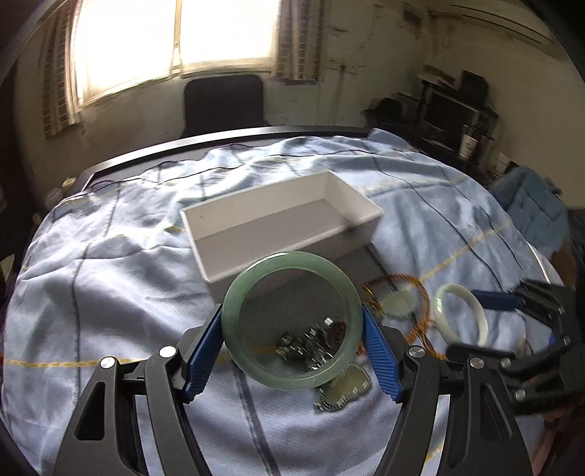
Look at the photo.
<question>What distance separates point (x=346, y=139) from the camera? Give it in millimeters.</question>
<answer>It's about 519mm away.</answer>
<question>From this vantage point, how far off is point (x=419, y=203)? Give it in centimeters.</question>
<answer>I'd estimate 31.1cm.</answer>
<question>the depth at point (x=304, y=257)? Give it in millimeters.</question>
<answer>Approximately 113mm.</answer>
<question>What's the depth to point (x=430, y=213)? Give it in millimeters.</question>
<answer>The camera is 298mm from point (x=430, y=213).</answer>
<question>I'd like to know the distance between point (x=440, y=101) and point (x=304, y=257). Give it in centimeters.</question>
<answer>I get 180.3cm.</answer>
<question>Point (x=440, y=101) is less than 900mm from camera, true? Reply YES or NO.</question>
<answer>NO</answer>
